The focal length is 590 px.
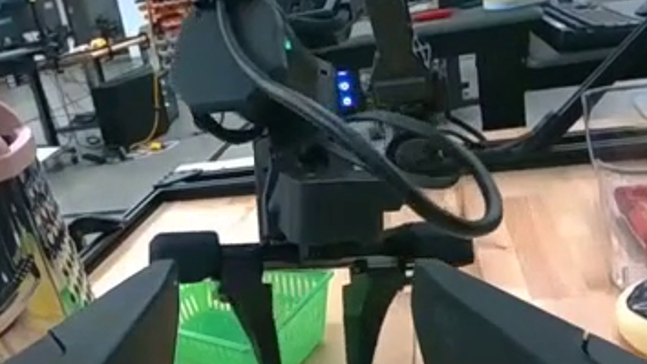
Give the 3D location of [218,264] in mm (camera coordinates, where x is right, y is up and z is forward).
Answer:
(-58, -45, 320)

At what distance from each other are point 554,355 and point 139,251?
2.149 ft

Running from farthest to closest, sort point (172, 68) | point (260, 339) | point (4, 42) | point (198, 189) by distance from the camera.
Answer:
point (4, 42)
point (198, 189)
point (260, 339)
point (172, 68)

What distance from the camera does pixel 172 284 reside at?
97 mm

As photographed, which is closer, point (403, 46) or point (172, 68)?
point (172, 68)

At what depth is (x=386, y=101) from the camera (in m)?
0.723

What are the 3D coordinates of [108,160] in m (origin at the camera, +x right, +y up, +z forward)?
(-1.616, 0.165, 4.278)

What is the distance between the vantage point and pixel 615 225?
53.0 centimetres

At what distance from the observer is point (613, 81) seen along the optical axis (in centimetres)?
71.7

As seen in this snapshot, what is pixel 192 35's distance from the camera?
0.291 m

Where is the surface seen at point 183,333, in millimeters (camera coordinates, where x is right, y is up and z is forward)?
(-97, -105, 401)

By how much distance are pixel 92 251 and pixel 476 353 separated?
64.9cm

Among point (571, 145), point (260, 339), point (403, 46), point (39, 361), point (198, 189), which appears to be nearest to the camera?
point (39, 361)

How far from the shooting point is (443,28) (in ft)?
3.542

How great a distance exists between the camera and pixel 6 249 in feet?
1.164

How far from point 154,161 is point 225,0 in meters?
3.979

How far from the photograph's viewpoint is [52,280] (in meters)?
0.378

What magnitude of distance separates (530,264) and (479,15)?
66.1cm

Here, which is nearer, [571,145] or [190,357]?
[190,357]

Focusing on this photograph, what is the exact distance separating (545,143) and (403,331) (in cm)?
38.6

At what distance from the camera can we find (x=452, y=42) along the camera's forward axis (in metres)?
1.082

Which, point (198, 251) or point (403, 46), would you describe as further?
point (403, 46)

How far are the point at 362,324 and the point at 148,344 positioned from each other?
0.889ft
